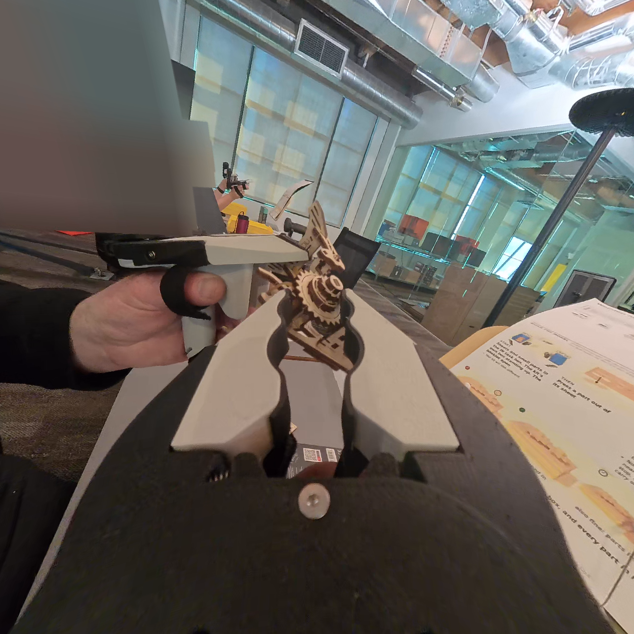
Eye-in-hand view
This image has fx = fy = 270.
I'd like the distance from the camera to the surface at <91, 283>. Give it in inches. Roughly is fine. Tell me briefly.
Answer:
That's 81 inches.
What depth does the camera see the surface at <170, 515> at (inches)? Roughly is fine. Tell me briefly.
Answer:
I'd estimate 2 inches.
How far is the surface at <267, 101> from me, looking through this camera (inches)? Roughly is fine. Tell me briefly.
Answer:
Depth: 164 inches.
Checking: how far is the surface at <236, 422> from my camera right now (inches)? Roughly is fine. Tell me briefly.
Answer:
It's about 3 inches away.
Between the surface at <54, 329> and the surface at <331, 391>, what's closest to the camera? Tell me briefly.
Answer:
The surface at <54, 329> is closest.
